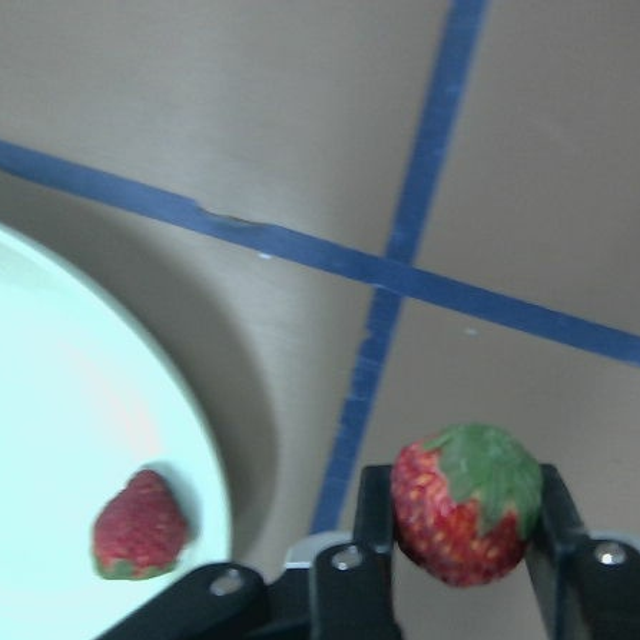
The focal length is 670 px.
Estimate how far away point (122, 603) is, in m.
0.26
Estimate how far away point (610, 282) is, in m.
0.20
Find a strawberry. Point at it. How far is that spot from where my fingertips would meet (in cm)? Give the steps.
Where the fingertips would meet: at (460, 504), depth ≈ 15.9 cm
Strawberry: at (466, 486), depth ≈ 12.8 cm
Ahead = object depth - fingertip depth = 12.8 - 15.9 = -3.1 cm
Right of the fingertips ≈ -0.1 cm
Down from the fingertips ≈ -1.1 cm
Straight-line distance = √(ahead² + right² + down²) = √((-3.1)² + (-0.1)² + (-1.1)²) = 3.3 cm
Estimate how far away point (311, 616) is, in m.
0.09
